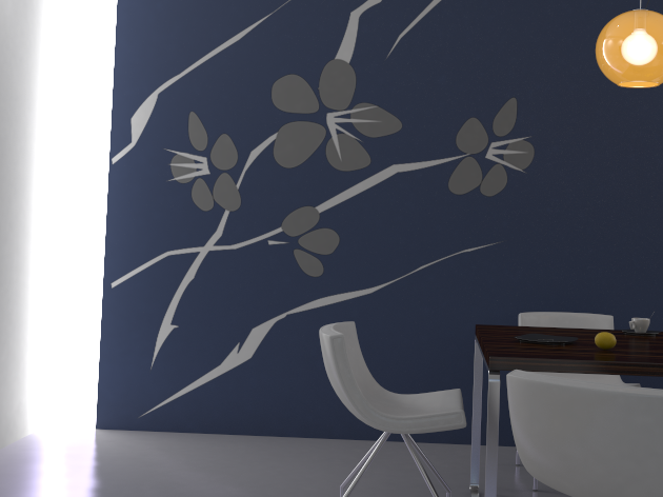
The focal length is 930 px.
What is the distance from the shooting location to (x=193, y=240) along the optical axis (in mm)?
5528

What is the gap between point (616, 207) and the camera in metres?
5.25

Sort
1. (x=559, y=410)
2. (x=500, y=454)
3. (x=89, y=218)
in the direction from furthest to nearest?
(x=89, y=218)
(x=500, y=454)
(x=559, y=410)

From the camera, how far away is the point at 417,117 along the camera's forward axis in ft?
17.6

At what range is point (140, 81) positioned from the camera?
5546 millimetres

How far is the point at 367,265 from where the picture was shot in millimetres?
5421

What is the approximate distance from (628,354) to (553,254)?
1896mm

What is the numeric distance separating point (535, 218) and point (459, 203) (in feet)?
1.46

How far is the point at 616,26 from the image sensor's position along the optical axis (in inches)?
144

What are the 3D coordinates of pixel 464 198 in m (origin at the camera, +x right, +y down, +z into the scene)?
(0.77, -0.29, 5.35)

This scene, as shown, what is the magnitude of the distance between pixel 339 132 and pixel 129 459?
82.7 inches

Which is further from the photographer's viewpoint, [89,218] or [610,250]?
[89,218]

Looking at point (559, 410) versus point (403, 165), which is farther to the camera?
point (403, 165)

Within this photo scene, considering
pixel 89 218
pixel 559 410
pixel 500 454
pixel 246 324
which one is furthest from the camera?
pixel 89 218

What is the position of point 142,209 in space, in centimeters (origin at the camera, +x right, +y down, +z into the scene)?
(-110, -23, 556)

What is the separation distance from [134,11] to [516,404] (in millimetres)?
3729

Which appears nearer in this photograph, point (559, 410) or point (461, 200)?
point (559, 410)

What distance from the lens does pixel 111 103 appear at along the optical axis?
5876 millimetres

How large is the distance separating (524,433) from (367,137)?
288cm

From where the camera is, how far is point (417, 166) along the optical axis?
5374 millimetres

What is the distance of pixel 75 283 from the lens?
592 cm

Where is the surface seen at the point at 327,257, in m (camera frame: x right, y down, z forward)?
(-0.02, 0.05, 5.44)

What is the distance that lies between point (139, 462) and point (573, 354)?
2.45 meters
